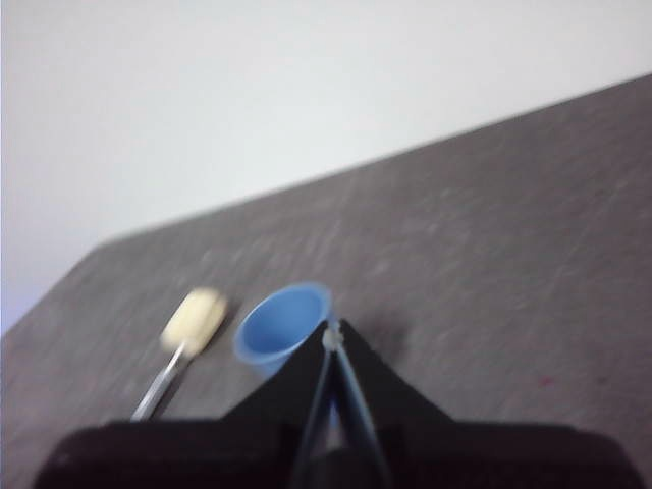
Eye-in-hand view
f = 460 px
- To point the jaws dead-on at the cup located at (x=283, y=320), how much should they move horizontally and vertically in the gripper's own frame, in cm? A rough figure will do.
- Shift 4 cm left and 14 cm down.
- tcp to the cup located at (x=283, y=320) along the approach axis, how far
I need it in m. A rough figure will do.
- 0.24 m forward.
